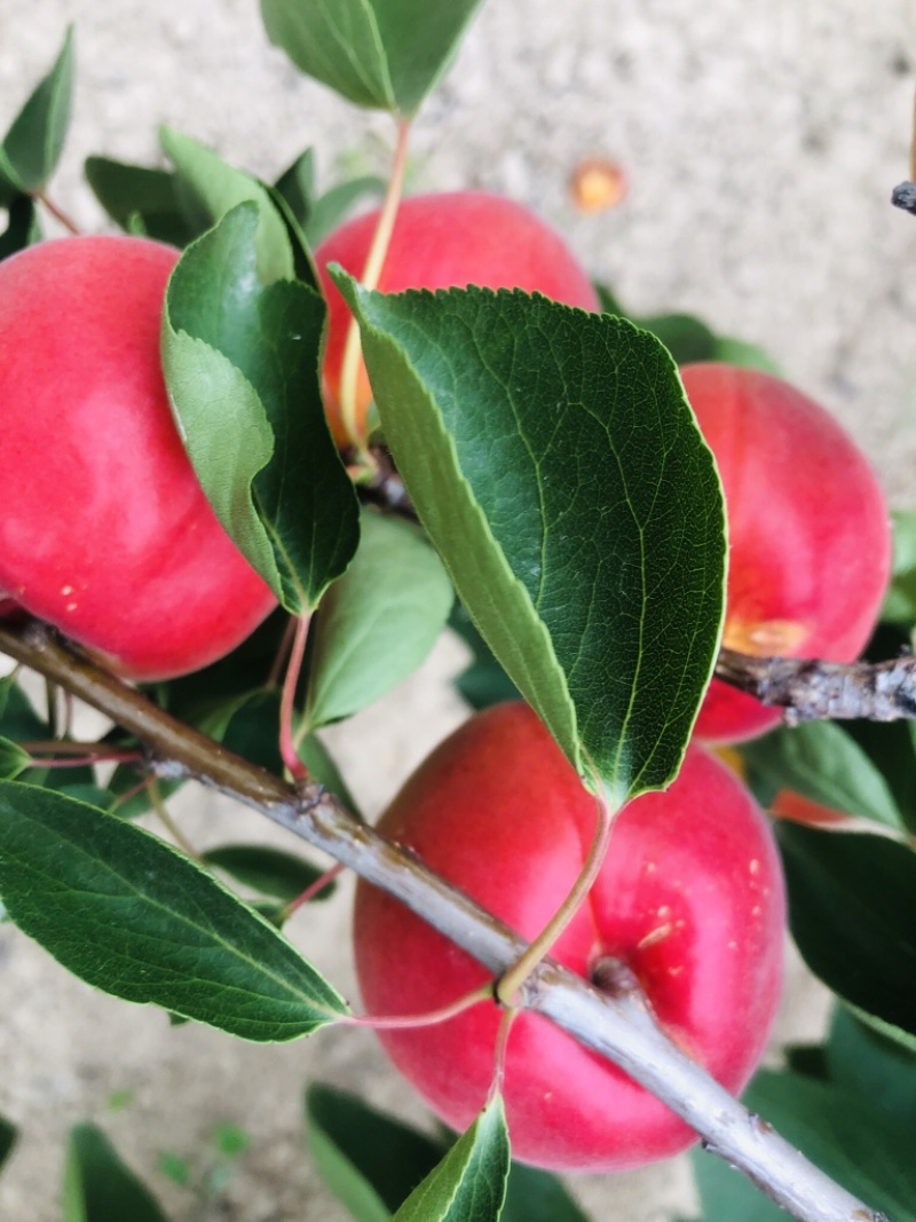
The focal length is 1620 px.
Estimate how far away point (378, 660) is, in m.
0.189
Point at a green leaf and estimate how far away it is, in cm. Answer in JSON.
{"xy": [563, 511], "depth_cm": 14.5}
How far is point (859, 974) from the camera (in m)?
0.204
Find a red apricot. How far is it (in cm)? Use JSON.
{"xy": [633, 916], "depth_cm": 18.4}
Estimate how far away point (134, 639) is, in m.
0.175
